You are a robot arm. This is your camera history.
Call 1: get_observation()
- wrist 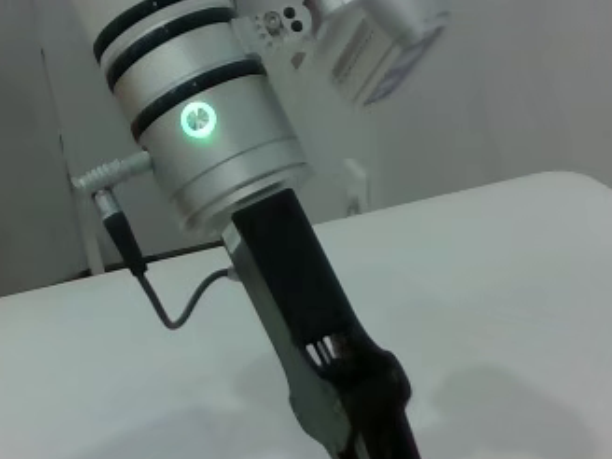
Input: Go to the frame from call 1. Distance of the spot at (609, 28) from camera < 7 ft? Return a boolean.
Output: true
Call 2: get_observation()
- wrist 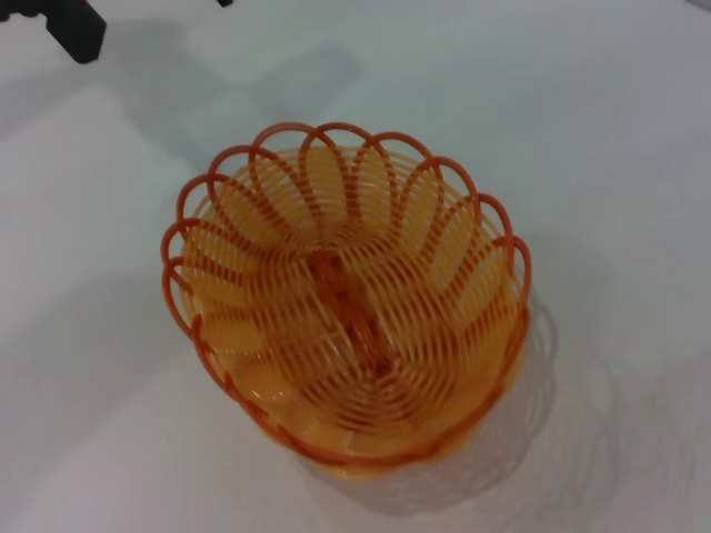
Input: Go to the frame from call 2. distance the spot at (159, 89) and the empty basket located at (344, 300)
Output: approximately 0.9 ft
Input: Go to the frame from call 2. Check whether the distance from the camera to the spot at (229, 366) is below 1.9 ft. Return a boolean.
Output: true
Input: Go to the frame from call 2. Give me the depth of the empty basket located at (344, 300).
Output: approximately 1.0 ft
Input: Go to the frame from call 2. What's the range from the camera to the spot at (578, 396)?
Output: approximately 0.9 ft
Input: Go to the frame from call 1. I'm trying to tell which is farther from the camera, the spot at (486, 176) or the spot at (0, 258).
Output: the spot at (0, 258)
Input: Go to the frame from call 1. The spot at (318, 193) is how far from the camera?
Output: approximately 6.7 ft
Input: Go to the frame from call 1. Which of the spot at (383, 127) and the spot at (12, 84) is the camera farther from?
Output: the spot at (12, 84)
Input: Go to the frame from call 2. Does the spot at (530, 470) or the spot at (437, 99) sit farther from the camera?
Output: the spot at (437, 99)
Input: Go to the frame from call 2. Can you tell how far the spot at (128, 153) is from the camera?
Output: approximately 1.4 ft
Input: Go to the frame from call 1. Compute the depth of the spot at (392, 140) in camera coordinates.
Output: approximately 5.4 ft
